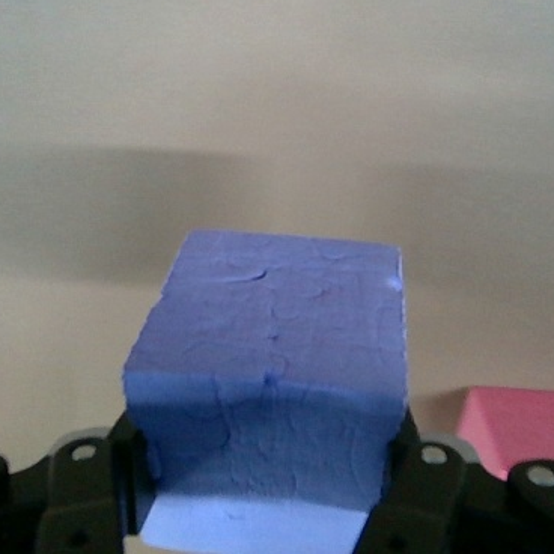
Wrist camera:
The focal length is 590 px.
How wide is the purple block at <267, 365> where the fingers would close on it? In cm, please. Format: JSON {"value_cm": 6}
What's the distance from my viewpoint to the purple block at <267, 365>? In cm, please. Format: JSON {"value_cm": 13}
